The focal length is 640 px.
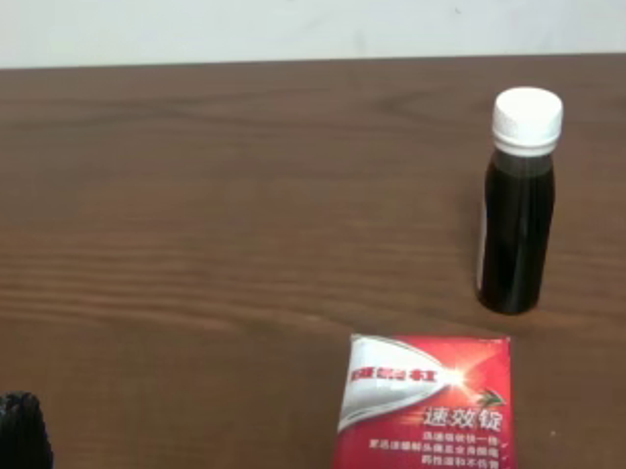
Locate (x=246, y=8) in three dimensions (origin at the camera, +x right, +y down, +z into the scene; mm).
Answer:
(-60, -205, 568)

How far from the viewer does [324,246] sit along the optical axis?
38.4 centimetres

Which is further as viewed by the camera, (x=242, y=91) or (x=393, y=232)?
(x=242, y=91)

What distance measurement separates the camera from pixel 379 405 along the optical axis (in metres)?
0.223

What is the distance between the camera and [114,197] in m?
0.445

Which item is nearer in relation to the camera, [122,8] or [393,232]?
[393,232]

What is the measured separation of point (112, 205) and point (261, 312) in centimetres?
15.6

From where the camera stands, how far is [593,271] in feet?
1.143

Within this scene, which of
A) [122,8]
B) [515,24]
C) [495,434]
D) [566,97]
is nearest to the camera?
[495,434]

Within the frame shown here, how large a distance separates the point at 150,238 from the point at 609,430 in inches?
10.91

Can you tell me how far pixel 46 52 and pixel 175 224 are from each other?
32.0cm

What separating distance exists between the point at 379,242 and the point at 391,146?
0.357 ft

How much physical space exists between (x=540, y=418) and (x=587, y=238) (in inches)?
5.25

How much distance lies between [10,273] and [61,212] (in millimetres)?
61

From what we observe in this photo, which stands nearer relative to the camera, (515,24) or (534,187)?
(534,187)

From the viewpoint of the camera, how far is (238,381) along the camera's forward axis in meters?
0.313

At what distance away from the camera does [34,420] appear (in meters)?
0.096

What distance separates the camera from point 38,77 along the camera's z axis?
2.027ft

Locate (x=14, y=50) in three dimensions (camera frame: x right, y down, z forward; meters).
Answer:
(-0.293, -0.182, 0.625)

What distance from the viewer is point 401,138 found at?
47.3cm

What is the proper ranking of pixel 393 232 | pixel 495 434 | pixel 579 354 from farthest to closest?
pixel 393 232 → pixel 579 354 → pixel 495 434

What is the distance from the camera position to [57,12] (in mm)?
593

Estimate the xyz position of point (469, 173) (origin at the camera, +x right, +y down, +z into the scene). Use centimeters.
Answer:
(10.7, -4.2, 42.9)
